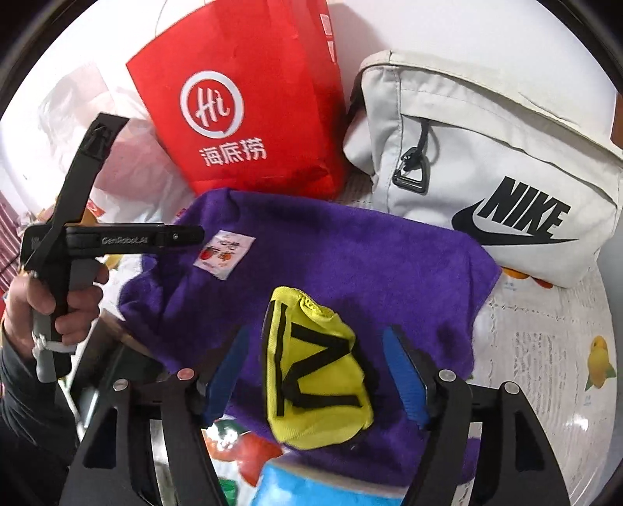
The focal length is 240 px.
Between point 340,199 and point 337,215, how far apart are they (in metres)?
0.073

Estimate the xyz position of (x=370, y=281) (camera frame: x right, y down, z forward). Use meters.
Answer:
(0.049, 0.015, 0.215)

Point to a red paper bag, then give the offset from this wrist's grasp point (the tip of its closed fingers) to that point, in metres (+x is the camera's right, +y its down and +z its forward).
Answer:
[254,117], offset (-0.064, -0.185, 0.074)

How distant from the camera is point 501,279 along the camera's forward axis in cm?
19.1

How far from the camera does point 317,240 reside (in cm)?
25.3

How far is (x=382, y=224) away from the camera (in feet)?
0.718

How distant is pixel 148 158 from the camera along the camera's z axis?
0.270m

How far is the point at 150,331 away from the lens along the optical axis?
0.616 feet

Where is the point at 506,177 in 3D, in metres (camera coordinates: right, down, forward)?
(0.150, -0.069, 0.136)

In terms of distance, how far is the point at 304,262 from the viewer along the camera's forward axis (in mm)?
242

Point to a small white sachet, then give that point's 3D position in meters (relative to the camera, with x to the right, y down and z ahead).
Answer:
[223,255], at (-0.109, -0.012, 0.265)

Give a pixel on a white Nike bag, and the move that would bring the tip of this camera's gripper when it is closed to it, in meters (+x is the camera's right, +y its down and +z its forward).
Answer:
[486, 155], offset (0.131, -0.121, 0.008)

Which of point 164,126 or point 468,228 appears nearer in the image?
point 468,228

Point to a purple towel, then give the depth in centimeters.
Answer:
[331,265], 23.3 centimeters

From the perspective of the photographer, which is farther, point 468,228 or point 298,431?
point 468,228

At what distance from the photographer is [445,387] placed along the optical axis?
0.211 ft

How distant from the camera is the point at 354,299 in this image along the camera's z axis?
208 millimetres

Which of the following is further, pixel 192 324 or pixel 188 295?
pixel 188 295

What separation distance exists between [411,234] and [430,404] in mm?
171

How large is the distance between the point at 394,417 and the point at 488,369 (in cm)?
9.0
